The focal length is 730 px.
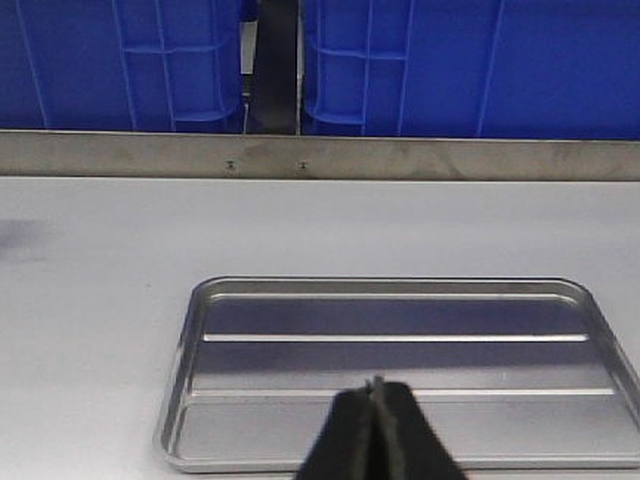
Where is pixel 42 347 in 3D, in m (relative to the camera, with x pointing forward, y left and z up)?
(0.399, 0.148, -0.058)

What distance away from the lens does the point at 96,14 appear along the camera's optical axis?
0.515 metres

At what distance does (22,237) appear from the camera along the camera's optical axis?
1.632ft

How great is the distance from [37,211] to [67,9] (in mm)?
141

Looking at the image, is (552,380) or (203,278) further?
(203,278)

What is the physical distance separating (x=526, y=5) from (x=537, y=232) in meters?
0.161

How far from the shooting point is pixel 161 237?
0.501 m

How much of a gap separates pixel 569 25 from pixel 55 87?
378mm

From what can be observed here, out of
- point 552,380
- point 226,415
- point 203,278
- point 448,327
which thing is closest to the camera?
point 226,415

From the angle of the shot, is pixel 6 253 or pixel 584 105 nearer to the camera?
pixel 6 253

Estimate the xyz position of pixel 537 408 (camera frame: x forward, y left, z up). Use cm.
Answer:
(35.7, -10.8, -8.4)

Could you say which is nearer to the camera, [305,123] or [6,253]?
[6,253]

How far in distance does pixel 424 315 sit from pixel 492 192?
0.593 feet

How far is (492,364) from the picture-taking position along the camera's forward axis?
385 millimetres

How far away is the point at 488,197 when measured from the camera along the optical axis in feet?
1.841

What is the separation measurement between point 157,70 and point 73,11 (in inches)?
2.61

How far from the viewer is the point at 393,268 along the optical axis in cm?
47.3

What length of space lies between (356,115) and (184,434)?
310 mm

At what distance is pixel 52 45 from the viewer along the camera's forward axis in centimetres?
53.0

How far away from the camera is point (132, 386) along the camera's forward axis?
0.373 meters

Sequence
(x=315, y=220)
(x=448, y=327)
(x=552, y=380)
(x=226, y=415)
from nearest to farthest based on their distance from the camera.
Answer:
(x=226, y=415) → (x=552, y=380) → (x=448, y=327) → (x=315, y=220)

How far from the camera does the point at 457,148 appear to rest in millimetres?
573

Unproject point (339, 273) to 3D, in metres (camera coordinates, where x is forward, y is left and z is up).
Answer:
(0.465, -0.012, -0.022)
